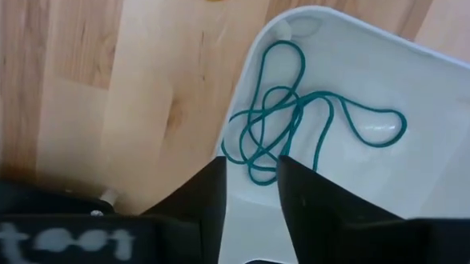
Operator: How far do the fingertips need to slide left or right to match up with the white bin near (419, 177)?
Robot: For the white bin near (419, 177): 142 millimetres to the right.
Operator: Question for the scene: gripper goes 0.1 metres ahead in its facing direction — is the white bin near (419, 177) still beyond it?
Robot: No.
